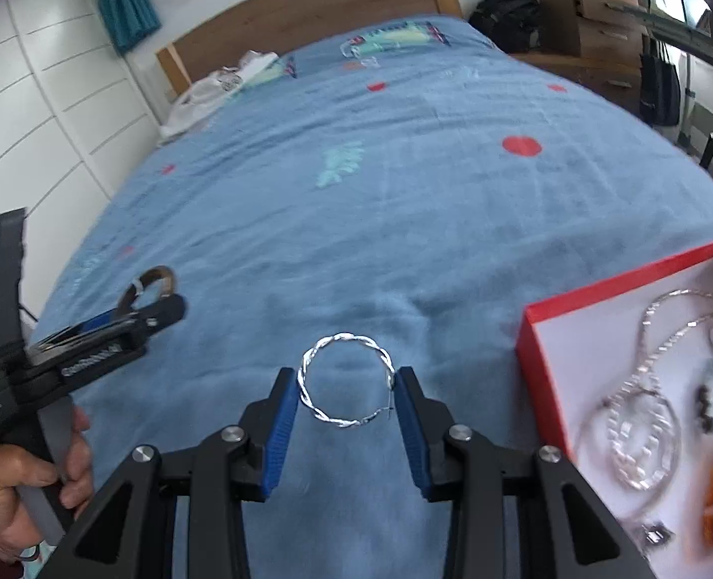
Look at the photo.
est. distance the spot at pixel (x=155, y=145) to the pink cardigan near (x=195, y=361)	Not found.
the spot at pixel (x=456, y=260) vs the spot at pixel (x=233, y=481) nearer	The spot at pixel (x=233, y=481).
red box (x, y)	(x=542, y=358)
